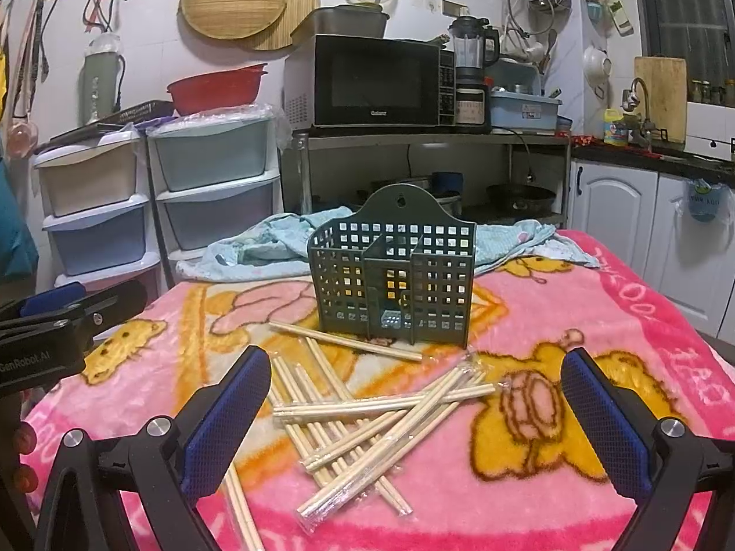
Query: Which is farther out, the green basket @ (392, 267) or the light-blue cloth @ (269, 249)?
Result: The more distant is the light-blue cloth.
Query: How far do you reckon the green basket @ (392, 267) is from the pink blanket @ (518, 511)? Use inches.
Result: approx 10.1 in
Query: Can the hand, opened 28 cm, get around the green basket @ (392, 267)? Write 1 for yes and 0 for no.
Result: 1
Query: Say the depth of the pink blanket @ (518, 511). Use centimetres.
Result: Maybe 18.4 cm.
